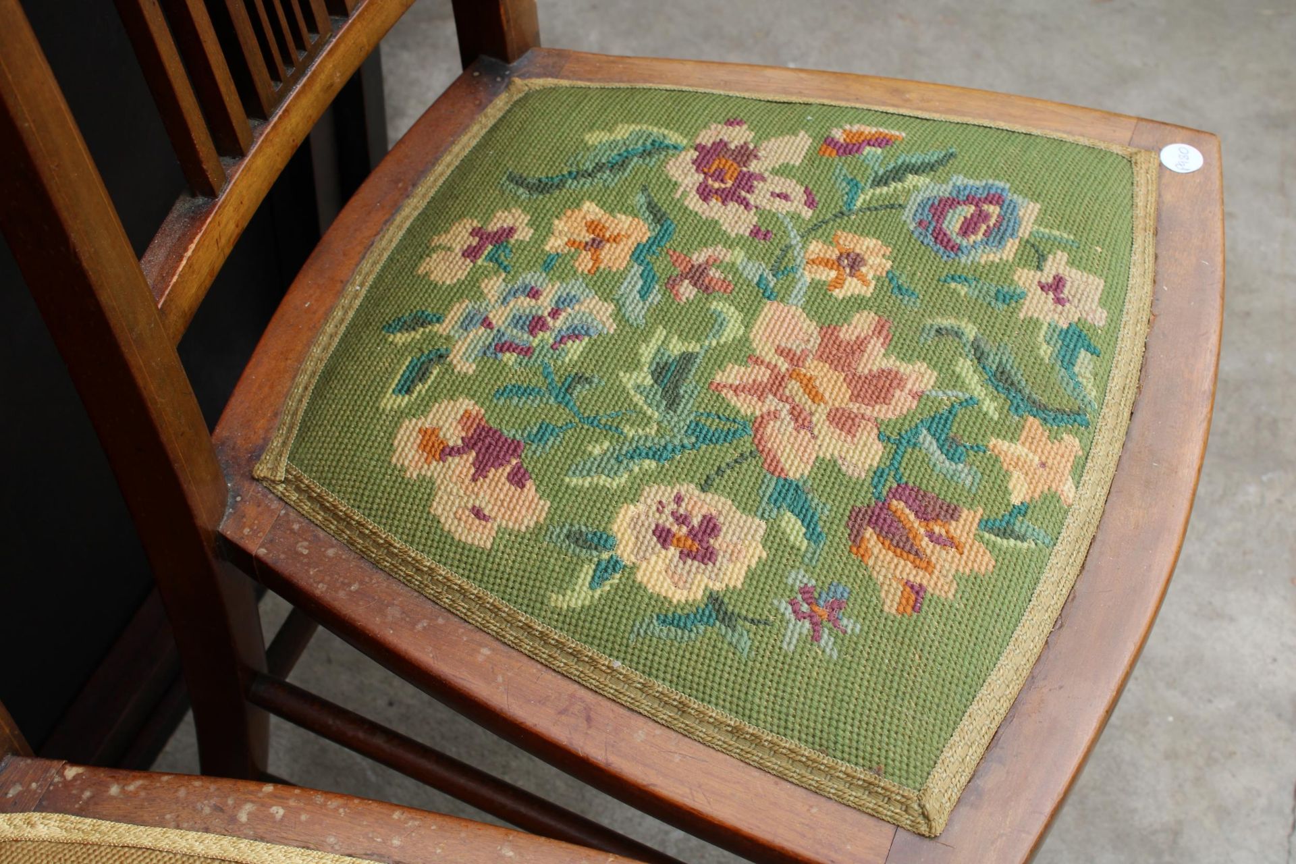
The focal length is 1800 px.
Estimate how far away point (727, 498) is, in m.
0.722
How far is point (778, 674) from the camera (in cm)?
68.7
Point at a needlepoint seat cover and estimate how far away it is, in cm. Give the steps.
Position in the image: (743, 411)
Edge pixels: (302, 372), (1118, 449)
Size in pixels = √((1118 - 302)² + (449 - 372)²) = 820 px
True size ≈ 34.0 cm
Distance = focal length × true size / size in pixels = 1800 × 34.0 / 820 = 74.6 cm
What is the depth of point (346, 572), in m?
0.722
